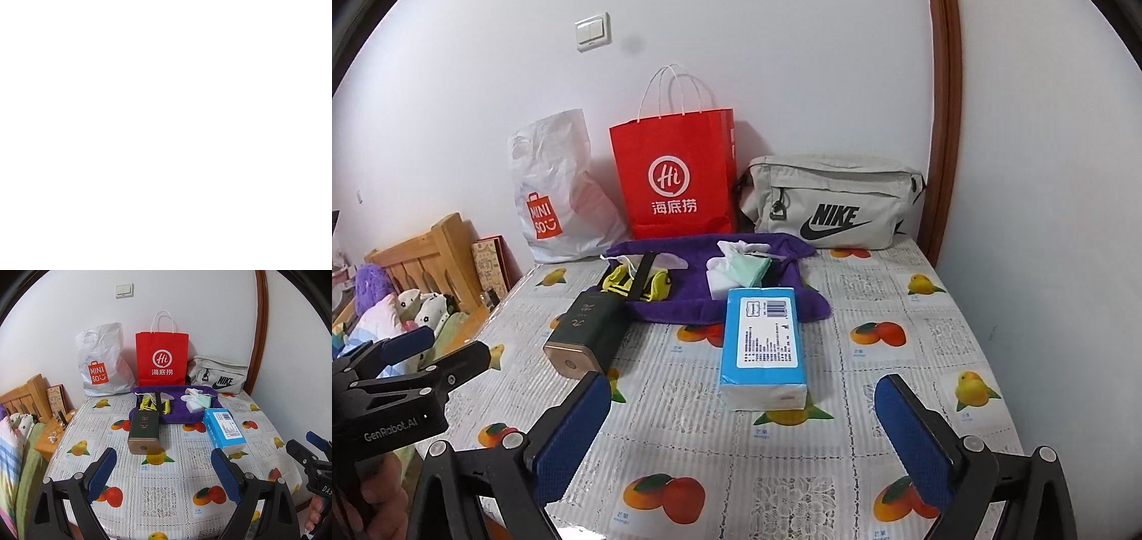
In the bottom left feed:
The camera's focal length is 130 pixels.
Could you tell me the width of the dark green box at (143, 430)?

Around 7.9 centimetres across.

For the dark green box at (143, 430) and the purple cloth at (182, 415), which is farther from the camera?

The purple cloth is more distant.

